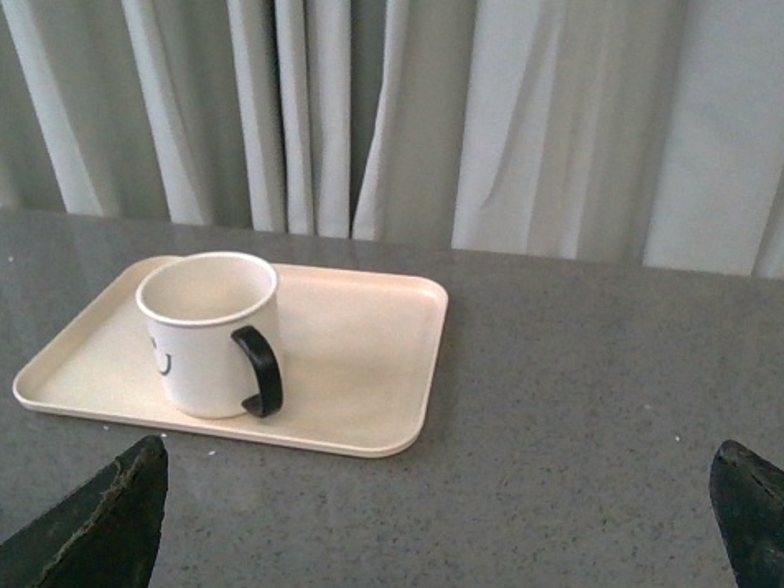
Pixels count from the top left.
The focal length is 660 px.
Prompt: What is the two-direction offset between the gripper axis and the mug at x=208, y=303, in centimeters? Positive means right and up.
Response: (-13.7, -16.3)

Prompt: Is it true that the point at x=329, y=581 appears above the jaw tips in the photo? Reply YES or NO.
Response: NO

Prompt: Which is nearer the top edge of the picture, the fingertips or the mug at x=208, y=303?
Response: the mug at x=208, y=303

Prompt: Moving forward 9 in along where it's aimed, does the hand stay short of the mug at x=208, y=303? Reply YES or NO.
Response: YES

